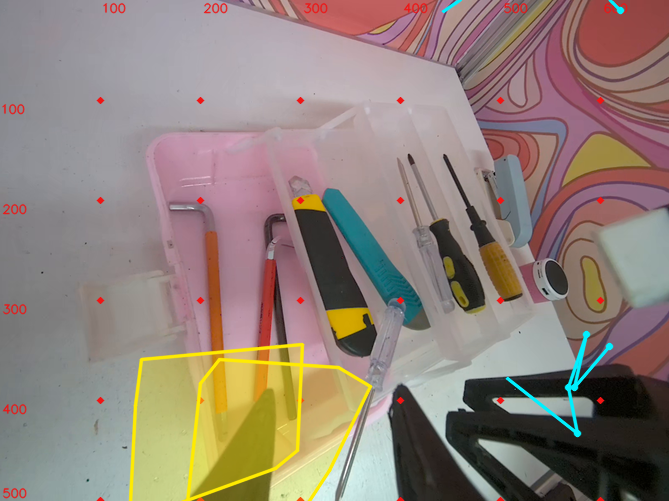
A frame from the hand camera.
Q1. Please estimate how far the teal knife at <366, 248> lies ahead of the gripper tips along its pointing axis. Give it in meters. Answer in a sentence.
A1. Moving straight along its axis, the tool tip reaches the level of the teal knife at <366, 248> after 0.177 m.

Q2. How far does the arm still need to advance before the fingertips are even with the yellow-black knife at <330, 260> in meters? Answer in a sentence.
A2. For the fingertips to be even with the yellow-black knife at <330, 260>, the arm must advance 0.151 m.

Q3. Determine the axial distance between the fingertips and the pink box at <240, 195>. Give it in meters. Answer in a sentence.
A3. Along the gripper's pointing direction, the pink box at <240, 195> lies ahead of the fingertips by 0.254 m.

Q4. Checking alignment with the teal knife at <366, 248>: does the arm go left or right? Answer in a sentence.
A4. To grasp the teal knife at <366, 248>, the jaws have to slide right.

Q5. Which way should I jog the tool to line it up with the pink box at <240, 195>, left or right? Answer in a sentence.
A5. Horizontally, the pink box at <240, 195> is offset from the gripper to the left.

